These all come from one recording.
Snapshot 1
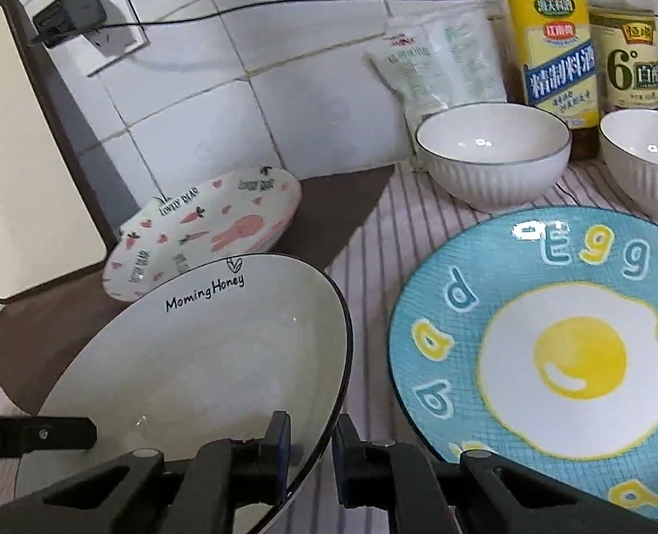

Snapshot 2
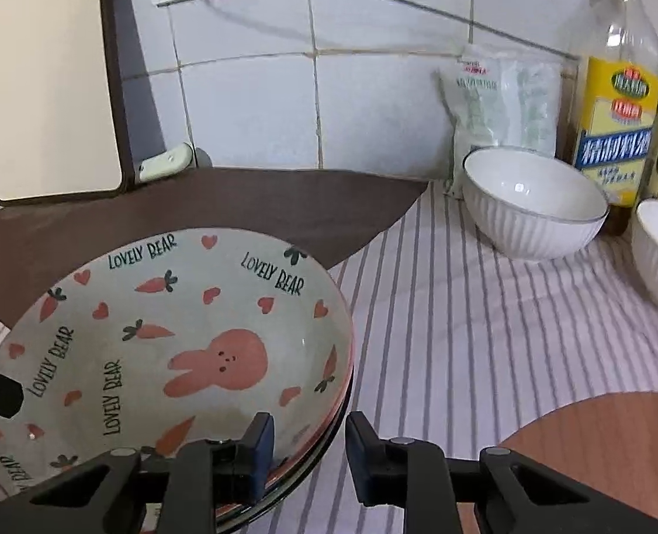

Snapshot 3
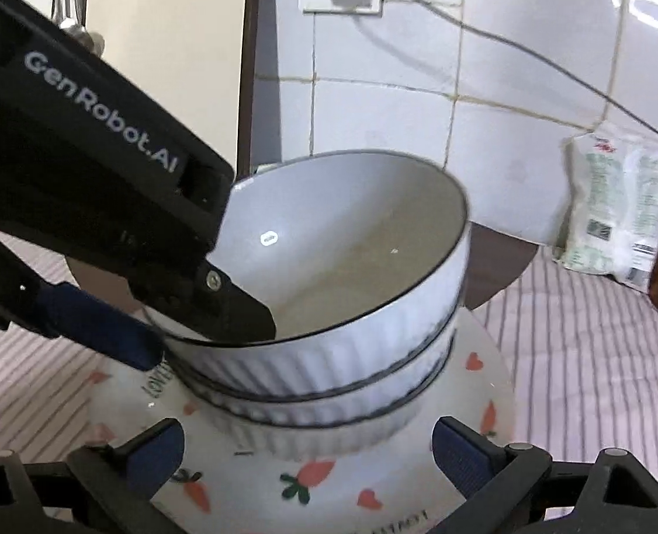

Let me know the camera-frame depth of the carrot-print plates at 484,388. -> 20.2 cm.
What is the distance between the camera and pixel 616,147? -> 34.2 cm.
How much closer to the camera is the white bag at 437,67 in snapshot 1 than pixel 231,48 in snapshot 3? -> 6.2 cm.
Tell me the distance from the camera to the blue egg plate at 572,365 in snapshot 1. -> 19.0 cm.
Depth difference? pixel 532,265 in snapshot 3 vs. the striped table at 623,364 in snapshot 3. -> 11.8 cm.
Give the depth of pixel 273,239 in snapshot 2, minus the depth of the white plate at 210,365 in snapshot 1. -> 3.6 cm.
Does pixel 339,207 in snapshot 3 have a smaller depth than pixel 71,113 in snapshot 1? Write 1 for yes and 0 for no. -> 1
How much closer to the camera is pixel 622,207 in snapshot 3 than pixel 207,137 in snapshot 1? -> 10.5 cm.
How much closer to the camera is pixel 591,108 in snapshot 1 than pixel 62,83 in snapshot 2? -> 7.7 cm.
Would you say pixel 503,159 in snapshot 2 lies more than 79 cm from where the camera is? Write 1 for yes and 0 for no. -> 0
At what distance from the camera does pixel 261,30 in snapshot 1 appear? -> 37.1 cm.
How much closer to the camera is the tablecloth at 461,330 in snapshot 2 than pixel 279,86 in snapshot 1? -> 14.9 cm.
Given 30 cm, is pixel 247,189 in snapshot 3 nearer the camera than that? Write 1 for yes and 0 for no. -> 1
